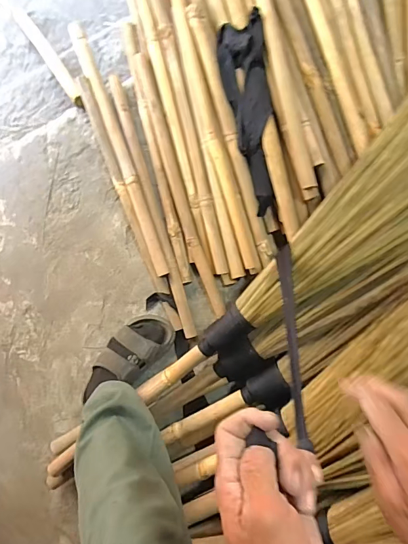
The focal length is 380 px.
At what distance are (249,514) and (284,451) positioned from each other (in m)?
0.058

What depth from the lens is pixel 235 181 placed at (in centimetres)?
86.6

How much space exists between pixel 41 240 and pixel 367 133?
0.810 m

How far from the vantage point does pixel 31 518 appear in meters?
1.052

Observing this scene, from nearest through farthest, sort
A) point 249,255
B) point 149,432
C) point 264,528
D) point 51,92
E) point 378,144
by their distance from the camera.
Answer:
point 264,528 → point 378,144 → point 149,432 → point 249,255 → point 51,92

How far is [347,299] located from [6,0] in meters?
1.548

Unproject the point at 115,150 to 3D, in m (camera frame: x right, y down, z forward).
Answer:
(-0.215, -0.296, 0.928)

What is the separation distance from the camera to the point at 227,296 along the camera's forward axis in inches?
36.89

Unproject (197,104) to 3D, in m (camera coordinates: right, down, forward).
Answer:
(-0.014, -0.382, 0.867)

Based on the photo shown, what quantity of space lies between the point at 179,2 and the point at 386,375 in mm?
869

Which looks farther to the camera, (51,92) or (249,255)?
(51,92)

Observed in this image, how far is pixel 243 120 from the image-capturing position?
0.832m

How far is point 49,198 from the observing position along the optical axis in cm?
97.1

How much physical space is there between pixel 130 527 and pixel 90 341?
527mm

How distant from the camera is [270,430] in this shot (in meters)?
0.302

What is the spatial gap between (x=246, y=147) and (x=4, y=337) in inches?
30.49

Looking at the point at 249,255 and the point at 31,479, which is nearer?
the point at 249,255

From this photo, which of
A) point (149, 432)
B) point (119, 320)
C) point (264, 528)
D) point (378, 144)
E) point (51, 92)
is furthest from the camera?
point (51, 92)

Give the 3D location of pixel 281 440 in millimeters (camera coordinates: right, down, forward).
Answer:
(61, 134, 302)

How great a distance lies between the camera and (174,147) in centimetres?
89.8

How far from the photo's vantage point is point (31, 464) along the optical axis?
985mm

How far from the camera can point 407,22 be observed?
852mm

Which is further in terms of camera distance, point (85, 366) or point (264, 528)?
point (85, 366)
